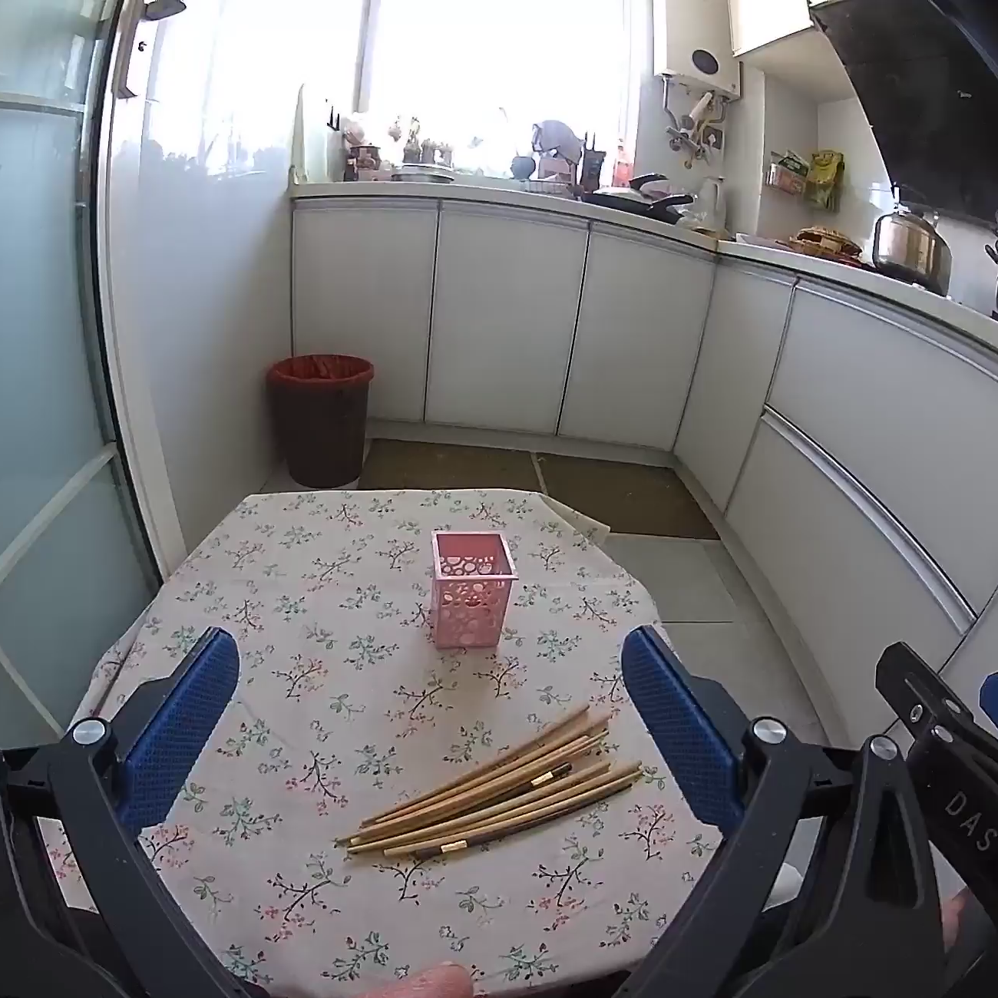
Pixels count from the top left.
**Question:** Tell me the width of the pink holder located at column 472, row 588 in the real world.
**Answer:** 3.0 in

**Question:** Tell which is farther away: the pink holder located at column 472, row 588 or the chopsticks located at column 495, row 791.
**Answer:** the pink holder

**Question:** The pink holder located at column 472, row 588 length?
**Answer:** 4.9 in

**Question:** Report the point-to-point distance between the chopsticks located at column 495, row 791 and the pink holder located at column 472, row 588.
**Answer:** 7.4 in

